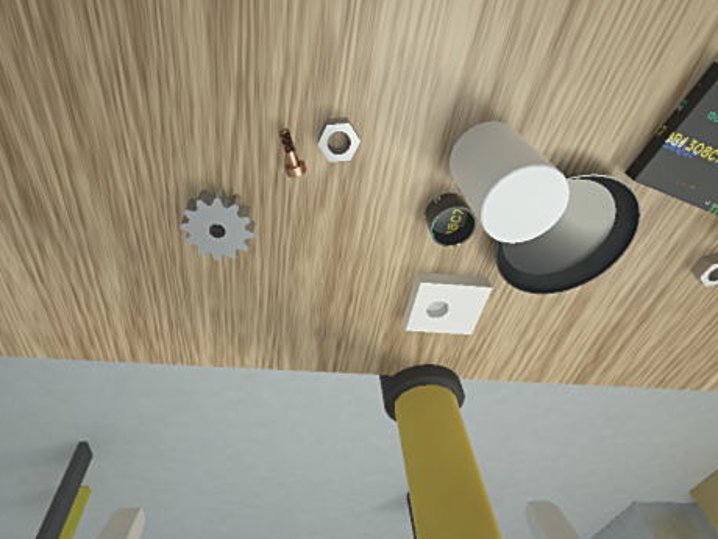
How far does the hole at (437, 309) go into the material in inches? 0.4
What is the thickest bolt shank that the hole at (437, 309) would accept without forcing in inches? 0.8
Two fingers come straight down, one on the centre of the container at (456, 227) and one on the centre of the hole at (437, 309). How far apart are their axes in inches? 3.6
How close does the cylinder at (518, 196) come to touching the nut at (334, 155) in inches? 2.8
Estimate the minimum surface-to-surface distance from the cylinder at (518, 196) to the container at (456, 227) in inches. 0.3
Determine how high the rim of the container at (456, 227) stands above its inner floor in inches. 0.7
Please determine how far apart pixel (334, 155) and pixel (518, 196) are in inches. 4.9
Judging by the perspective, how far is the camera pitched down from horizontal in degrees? 54
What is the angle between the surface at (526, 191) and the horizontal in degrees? 0
